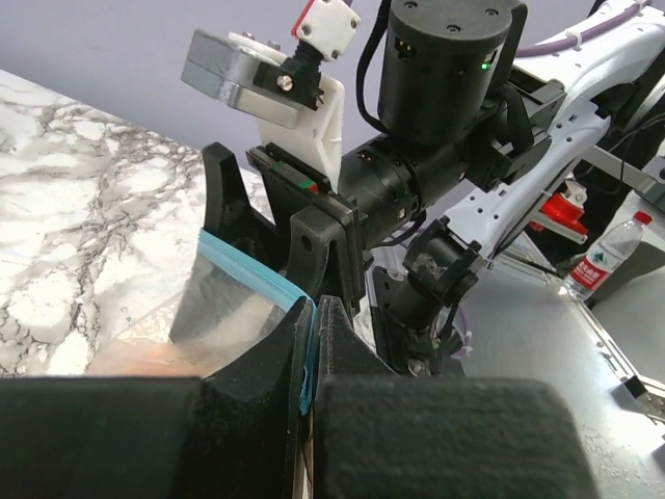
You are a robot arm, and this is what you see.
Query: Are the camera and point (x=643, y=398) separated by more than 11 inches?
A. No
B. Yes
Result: B
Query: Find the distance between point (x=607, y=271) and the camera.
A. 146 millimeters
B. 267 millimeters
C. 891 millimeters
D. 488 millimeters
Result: C
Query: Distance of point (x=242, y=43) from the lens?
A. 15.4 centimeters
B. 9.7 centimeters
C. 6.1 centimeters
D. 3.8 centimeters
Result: A
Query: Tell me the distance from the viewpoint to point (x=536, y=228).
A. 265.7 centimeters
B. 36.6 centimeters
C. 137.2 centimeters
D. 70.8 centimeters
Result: C
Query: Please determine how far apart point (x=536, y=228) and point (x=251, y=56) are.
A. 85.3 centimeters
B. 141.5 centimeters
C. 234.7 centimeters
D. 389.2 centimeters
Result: B
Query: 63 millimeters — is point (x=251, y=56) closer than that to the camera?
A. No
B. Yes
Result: A
